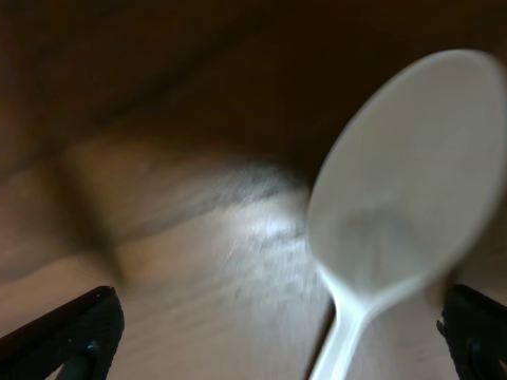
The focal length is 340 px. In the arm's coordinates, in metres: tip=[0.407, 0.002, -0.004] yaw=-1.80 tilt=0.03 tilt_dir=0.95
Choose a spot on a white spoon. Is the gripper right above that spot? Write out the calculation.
White spoon: pixel (409, 186)
Going straight down, the gripper lands at: (276, 295)
Gap right in the image ≈ 0.030 m
Gap up in the image ≈ 0.040 m
Image right, in the arm's axes = (cos(yaw), sin(yaw)) = (cos(-1.80), sin(-1.80)) = (-0.227, -0.974)
Image up, in the arm's axes = (-sin(yaw), cos(yaw)) = (0.974, -0.227)
Move = gap right · image right + gap up · image up = 0.030 · (-0.227, -0.974) + 0.040 · (0.974, -0.227) = (0.032, -0.038) m
Goal = tip + move = (0.407, 0.002) + (0.032, -0.038) = (0.439, -0.036) m
Length of the move = √(0.032² + (-0.038)²) = 0.050 m
Lined up (within 0.02 m)? 0.050 ≥ 0.02, so no
